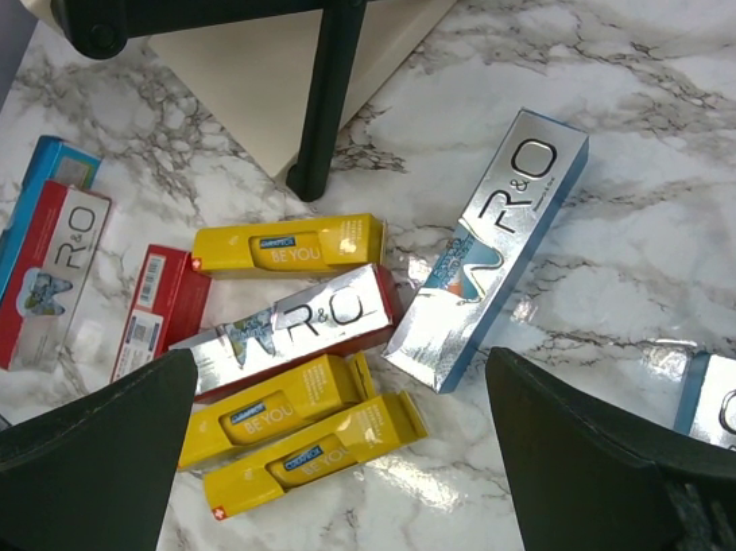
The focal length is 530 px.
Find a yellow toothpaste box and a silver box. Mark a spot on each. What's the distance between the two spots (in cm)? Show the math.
Yellow toothpaste box: pixel (330, 383), depth ≈ 37.2 cm
Silver box: pixel (539, 160), depth ≈ 32.9 cm
Difference across the image ≈ 19.7 cm
Depth difference = 37.2 - 32.9 = 4.3 cm
Total distance = sqrt(difference across the image^2 + depth difference^2) = sqrt(19.7^2 + 4.3^2) = 20.2 cm
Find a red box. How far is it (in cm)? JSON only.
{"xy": [171, 294], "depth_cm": 43.4}
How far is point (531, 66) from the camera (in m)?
0.383
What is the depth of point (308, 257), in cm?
40.9
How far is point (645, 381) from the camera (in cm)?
32.1
